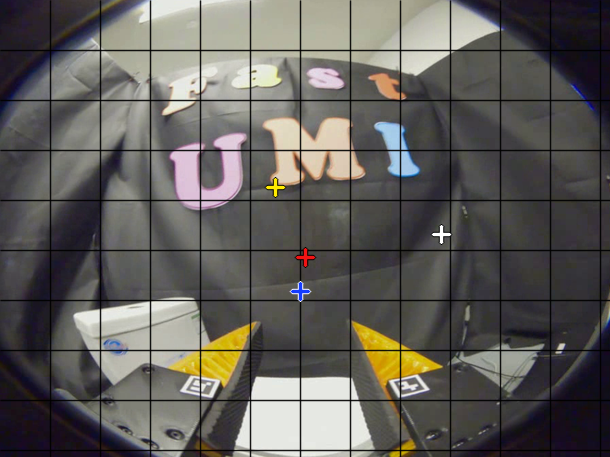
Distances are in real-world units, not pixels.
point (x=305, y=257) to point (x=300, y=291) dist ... 13.7 cm
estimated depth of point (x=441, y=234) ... 81.5 cm
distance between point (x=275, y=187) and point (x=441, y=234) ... 70.3 cm
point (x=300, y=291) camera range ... 72.5 cm
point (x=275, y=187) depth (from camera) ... 74.9 cm
